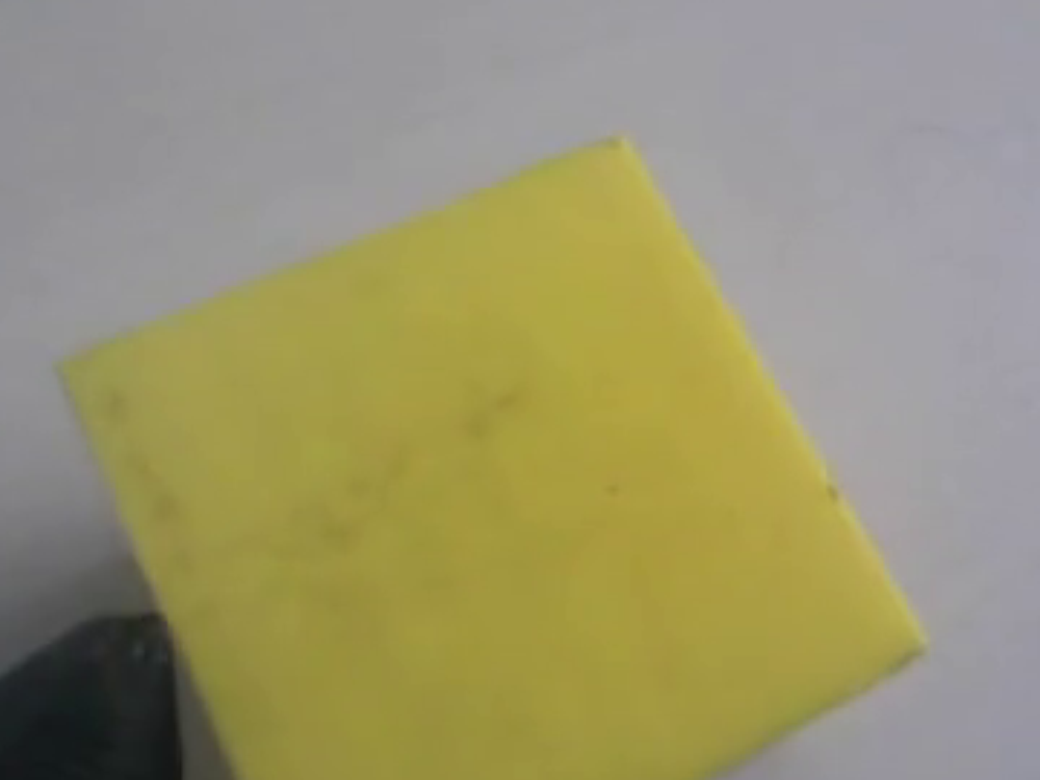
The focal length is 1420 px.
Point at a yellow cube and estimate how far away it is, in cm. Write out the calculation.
Position in the image: (504, 556)
Edges: (197, 677), (793, 419)
Size in pixels = √((793 - 197)² + (677 - 419)²) = 649 px
True size ≈ 5.8 cm
Depth = focal length · true size / size in pixels = 1420 · 5.8 / 649 = 12.7 cm
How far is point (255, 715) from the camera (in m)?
0.118
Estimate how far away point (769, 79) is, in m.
0.223
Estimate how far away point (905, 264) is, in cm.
21.4
